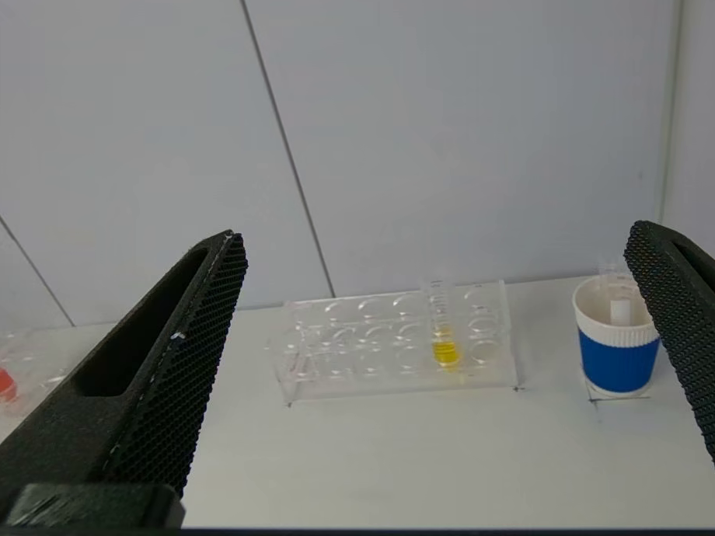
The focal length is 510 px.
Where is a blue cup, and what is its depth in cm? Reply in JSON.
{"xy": [617, 342], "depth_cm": 40.9}
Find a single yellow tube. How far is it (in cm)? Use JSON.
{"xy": [445, 326], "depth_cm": 49.3}
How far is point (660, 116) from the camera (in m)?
0.52
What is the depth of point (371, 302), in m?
0.63
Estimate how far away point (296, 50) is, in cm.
50.1
